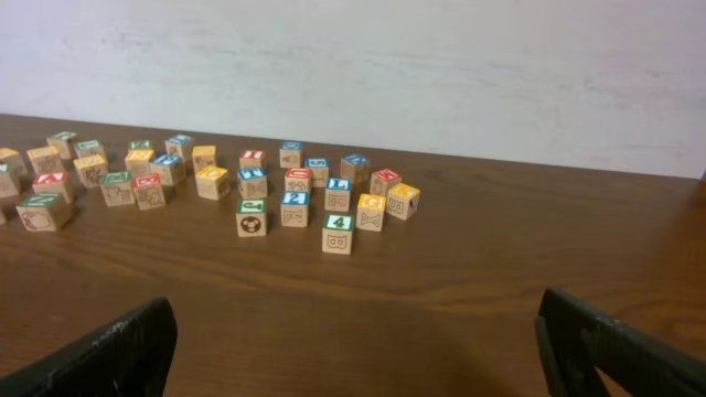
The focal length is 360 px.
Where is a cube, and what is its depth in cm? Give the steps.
Pixel: (403, 194)
Endpoints: (387, 196), (418, 207)
Span in pixels = √((418 - 387)² + (207 - 196)²) = 33 px
Actual span ≈ 4.1 cm
Depth = focal length · actual span / span in pixels = 360 · 4.1 / 33 = 44.7 cm
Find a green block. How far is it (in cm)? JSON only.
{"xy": [42, 200], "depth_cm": 37.0}
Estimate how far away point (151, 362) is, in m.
0.082
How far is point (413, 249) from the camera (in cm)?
39.2
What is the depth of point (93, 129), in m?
0.616
